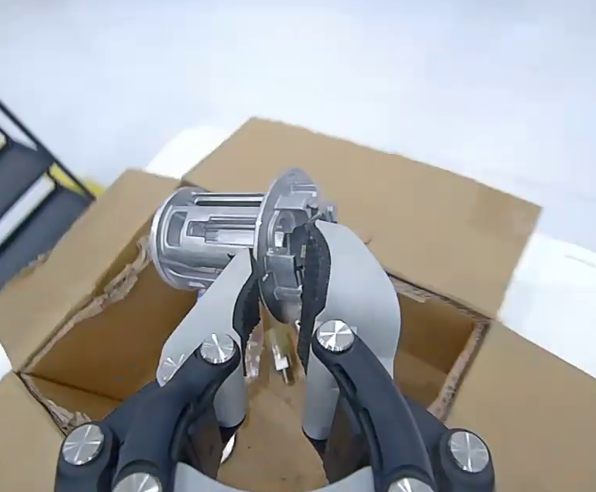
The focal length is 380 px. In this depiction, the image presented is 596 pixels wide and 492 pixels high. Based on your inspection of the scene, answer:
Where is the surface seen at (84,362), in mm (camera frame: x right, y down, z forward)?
(-203, 110, 349)

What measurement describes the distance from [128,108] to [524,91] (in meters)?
1.834

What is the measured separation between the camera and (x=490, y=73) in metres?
1.481

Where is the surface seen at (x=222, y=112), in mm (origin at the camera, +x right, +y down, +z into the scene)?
(-370, -610, 1743)

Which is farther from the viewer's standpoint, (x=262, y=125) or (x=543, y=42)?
(x=543, y=42)

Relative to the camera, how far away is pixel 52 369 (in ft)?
1.069

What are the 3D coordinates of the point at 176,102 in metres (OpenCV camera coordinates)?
(-0.624, -0.708, 1.867)

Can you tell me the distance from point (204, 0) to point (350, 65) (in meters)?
1.343

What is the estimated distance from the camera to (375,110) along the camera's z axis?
152.0 cm

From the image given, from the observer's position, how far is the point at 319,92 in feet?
5.438

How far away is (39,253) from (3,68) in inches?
79.79

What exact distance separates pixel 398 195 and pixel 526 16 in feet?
6.058

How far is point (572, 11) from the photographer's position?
157.2cm

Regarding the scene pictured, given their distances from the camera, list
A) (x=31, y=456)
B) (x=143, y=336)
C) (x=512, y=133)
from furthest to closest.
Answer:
(x=512, y=133)
(x=143, y=336)
(x=31, y=456)

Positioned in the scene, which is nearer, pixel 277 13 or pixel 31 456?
pixel 31 456

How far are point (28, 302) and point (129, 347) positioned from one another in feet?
0.331

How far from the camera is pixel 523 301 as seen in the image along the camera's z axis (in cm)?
40.3

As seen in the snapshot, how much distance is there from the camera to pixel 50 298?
34.2cm

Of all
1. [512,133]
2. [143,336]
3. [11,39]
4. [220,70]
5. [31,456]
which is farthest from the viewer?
[11,39]

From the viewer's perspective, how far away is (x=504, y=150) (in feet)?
4.210

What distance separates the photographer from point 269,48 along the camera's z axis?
6.339ft

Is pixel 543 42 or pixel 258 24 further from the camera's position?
pixel 258 24

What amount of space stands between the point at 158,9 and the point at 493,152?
94.67 inches
